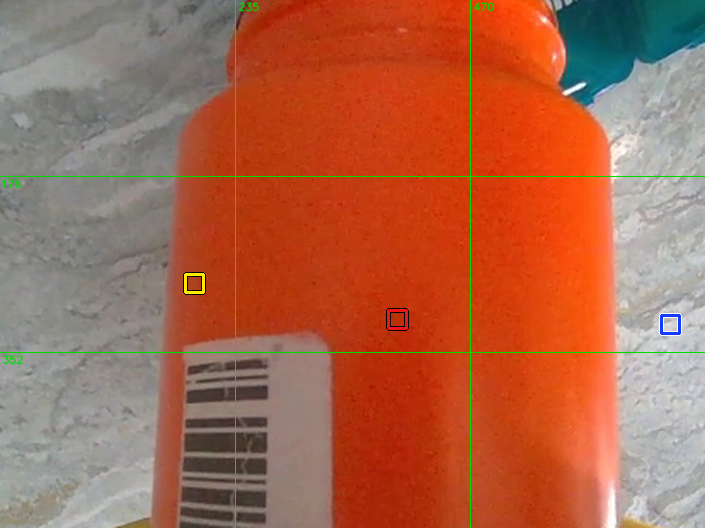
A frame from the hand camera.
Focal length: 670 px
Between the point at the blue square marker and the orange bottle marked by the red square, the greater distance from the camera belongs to the point at the blue square marker.
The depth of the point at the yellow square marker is 68 mm.
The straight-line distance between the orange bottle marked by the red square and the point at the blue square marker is 130 mm.
